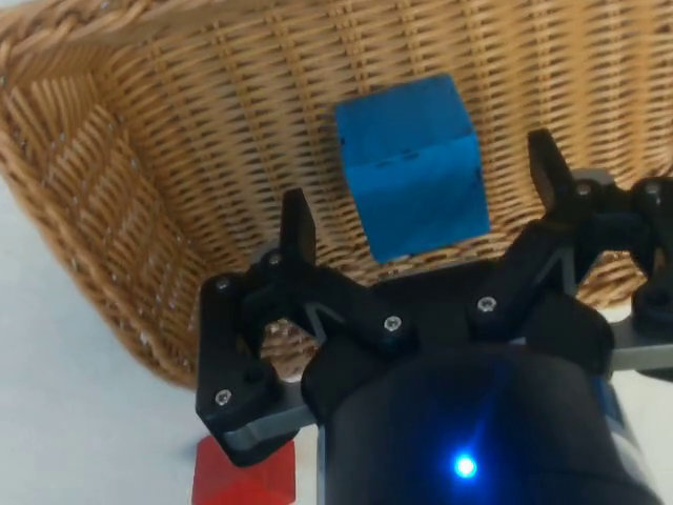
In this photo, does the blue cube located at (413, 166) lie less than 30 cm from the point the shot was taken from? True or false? True
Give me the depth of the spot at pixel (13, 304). 36.3 cm from the camera.
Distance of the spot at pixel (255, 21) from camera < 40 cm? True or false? True
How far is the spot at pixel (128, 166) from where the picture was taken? Roughly 28.1 cm from the viewpoint.
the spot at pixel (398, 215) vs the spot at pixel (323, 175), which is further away The spot at pixel (323, 175).
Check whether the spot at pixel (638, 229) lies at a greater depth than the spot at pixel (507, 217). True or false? False
